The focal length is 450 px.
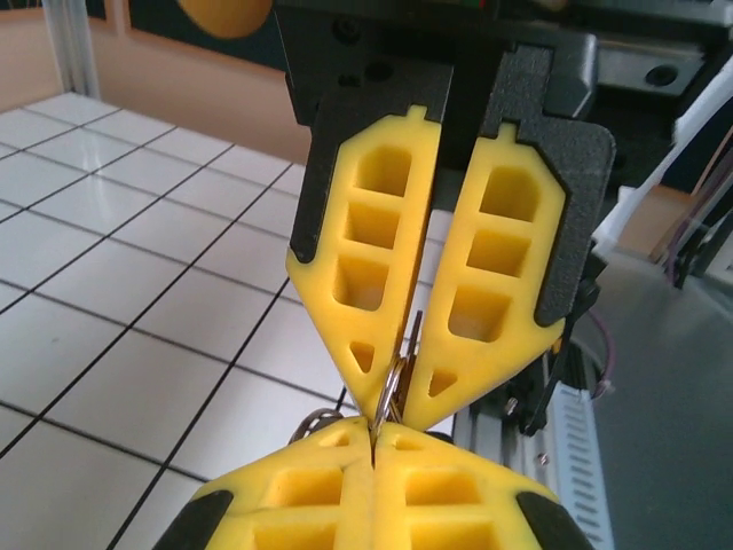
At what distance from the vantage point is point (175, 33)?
0.710m

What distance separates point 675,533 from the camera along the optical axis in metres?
0.356

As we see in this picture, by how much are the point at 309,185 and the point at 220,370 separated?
12.89 inches

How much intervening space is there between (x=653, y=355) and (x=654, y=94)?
1.684ft

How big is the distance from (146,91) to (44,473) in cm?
67.6

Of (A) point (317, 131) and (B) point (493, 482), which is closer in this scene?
(B) point (493, 482)

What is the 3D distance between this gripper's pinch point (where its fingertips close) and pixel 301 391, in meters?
0.306

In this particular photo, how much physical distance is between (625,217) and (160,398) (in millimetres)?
400

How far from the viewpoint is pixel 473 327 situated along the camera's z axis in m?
0.098

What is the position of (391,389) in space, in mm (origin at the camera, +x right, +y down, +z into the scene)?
(5, 22, 89)

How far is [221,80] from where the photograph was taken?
733 millimetres

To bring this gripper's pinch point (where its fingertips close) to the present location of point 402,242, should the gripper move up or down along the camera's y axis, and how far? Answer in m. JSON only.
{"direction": "up", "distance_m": 0.041}

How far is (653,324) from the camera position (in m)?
0.569

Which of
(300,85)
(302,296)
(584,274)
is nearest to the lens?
(302,296)

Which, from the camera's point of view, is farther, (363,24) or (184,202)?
(184,202)

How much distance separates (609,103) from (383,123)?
2.37 inches

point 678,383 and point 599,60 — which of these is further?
point 678,383

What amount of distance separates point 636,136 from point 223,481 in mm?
119

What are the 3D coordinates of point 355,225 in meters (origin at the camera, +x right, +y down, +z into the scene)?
(-0.002, -0.011, 0.098)

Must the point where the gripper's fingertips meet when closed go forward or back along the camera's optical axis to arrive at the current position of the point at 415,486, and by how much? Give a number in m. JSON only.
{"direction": "back", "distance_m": 0.021}

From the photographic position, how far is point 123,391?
0.353m

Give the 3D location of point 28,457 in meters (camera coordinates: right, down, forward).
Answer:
(-0.226, 0.121, 0.302)

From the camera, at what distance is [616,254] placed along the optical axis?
27.20 inches

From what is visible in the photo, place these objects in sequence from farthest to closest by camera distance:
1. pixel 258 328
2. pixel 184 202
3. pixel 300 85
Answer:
pixel 184 202
pixel 258 328
pixel 300 85

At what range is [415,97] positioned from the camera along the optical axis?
9.4 centimetres

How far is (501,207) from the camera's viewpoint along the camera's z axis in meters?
0.097

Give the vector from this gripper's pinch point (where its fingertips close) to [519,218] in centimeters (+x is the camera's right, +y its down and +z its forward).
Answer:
(3.1, -4.7, 0.2)
